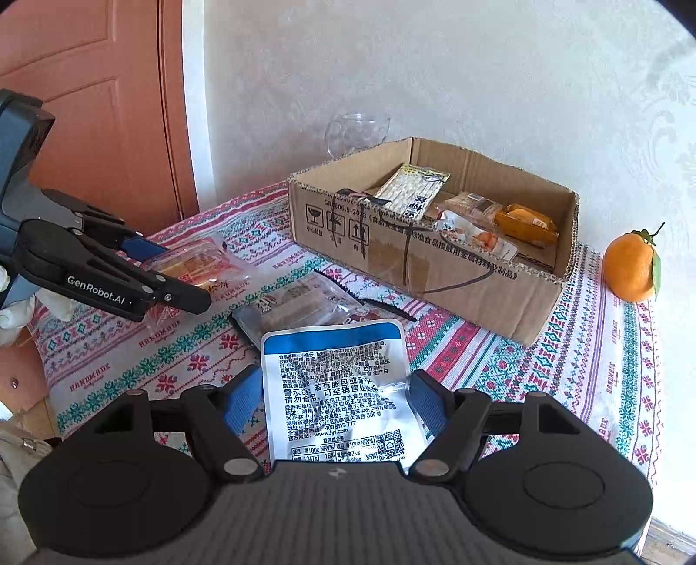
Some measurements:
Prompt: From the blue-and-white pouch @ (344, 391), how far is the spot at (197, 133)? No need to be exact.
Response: 0.97 m

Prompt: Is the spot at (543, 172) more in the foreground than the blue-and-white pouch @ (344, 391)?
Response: No

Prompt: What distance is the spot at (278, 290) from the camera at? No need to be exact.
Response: 0.25 m

